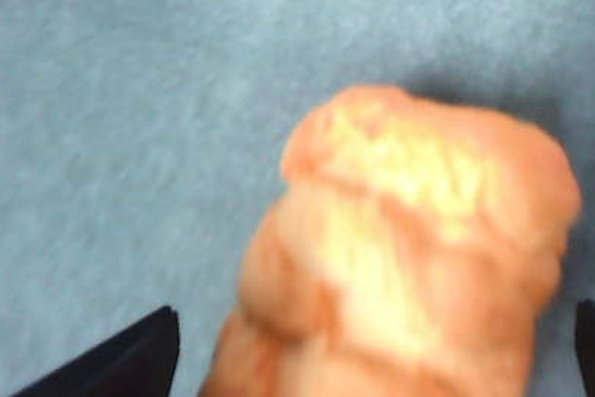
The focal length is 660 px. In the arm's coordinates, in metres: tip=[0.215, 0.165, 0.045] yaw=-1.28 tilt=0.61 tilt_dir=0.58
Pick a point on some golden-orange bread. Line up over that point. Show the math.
Golden-orange bread: at (362, 393)
Spot straight below the gripper: (381, 326)
Error right in the picture ≈ -0.001 m
Error up in the picture ≈ -0.010 m
Picture right, in the arm's axes = (cos(yaw), sin(yaw)) = (cos(-1.28), sin(-1.28)) = (0.287, -0.958)
Picture up, in the arm's axes = (-sin(yaw), cos(yaw)) = (0.958, 0.287)
Move = error right × picture right + error up × picture up = -0.001 × (0.287, -0.958) + (-0.010) × (0.958, 0.287) = (-0.010, -0.002) m
New position = tip + move = (0.215, 0.165) + (-0.010, -0.002) = (0.205, 0.163) m
Distance to move = √((-0.010)² + (-0.002)²) = 0.010 m
Lined up already (within 0.02 m)? 0.010 < 0.02, so yes
